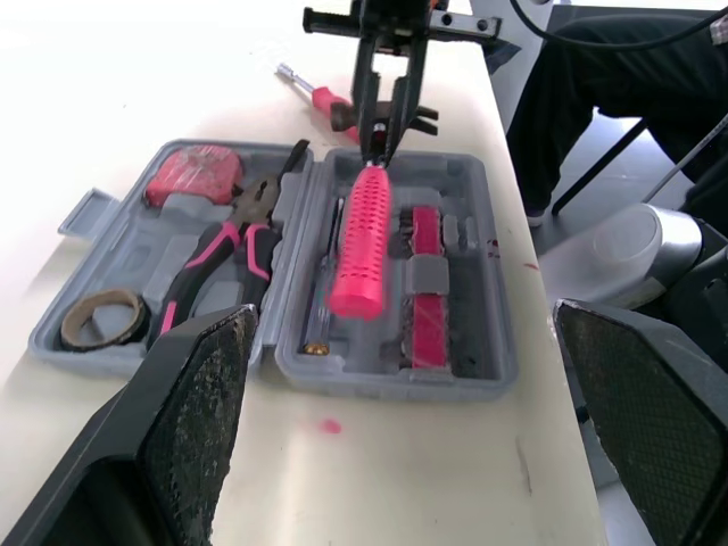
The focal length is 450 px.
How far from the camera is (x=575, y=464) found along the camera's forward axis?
0.21 metres

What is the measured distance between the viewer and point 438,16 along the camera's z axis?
0.753ft

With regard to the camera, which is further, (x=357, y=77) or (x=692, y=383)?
(x=357, y=77)

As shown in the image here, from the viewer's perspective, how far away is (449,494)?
0.642ft

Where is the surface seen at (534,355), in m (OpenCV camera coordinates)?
(0.090, 0.044, 0.242)

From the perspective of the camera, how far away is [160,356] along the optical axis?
0.227 ft

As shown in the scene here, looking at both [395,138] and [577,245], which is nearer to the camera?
[395,138]

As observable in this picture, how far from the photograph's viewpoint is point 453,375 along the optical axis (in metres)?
0.23

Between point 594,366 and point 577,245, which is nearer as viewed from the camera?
point 594,366

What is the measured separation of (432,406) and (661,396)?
158 millimetres

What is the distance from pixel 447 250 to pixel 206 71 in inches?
13.74

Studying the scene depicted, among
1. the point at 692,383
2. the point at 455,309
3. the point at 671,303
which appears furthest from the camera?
the point at 671,303

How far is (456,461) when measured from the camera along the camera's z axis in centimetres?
20.4

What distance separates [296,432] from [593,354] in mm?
155

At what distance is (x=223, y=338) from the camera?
83 millimetres

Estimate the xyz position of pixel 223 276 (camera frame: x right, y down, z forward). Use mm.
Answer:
(-83, 1, 257)

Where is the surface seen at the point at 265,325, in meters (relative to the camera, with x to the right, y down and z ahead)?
(-0.053, 0.026, 0.230)

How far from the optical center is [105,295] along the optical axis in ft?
0.80

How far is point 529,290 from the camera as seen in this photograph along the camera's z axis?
272 millimetres

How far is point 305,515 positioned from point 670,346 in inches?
6.51

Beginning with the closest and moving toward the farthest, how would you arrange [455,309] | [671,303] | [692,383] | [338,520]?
[692,383], [338,520], [455,309], [671,303]

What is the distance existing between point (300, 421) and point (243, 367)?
0.13 meters

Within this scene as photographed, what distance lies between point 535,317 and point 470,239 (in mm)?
62
